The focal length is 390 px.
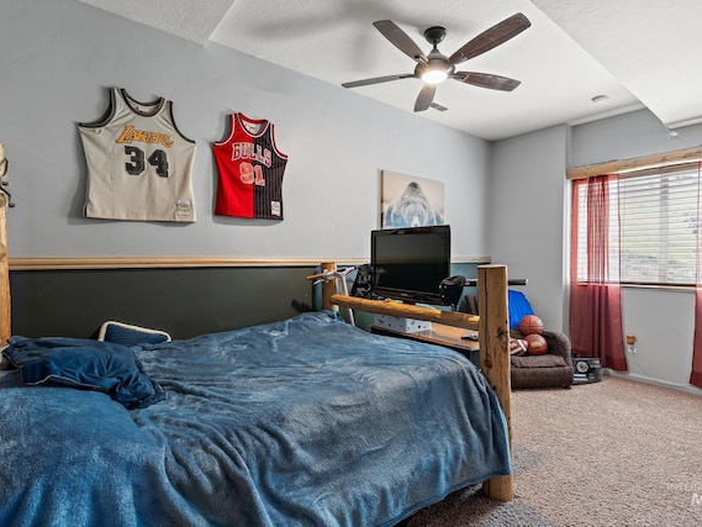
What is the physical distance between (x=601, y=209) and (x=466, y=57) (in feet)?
8.23

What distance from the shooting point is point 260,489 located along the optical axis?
114cm

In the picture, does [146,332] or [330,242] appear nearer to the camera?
[146,332]

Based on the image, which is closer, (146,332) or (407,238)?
(146,332)

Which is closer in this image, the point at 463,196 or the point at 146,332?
the point at 146,332

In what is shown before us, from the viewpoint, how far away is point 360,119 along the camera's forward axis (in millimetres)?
3417

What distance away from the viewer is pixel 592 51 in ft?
7.42

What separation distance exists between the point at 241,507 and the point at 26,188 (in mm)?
2009

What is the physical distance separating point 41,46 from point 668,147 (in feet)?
15.4

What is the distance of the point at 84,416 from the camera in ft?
3.43

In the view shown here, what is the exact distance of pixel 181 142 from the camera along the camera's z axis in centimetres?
250

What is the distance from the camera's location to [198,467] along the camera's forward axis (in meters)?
1.05

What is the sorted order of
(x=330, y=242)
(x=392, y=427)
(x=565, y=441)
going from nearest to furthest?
(x=392, y=427) → (x=565, y=441) → (x=330, y=242)

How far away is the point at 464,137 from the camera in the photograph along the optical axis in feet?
14.3

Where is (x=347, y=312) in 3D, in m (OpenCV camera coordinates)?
(-0.03, 0.38, 2.97)

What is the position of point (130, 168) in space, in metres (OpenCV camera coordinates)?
(-1.29, -0.56, 2.30)

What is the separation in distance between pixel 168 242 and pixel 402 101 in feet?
7.76

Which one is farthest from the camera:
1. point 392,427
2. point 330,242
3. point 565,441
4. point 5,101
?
point 330,242

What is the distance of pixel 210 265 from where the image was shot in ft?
8.55

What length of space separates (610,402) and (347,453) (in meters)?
2.67

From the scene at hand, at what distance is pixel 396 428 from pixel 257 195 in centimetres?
193

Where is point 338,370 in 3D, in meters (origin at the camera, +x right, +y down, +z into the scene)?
(-0.05, 0.47, 1.68)

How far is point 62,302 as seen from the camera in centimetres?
214
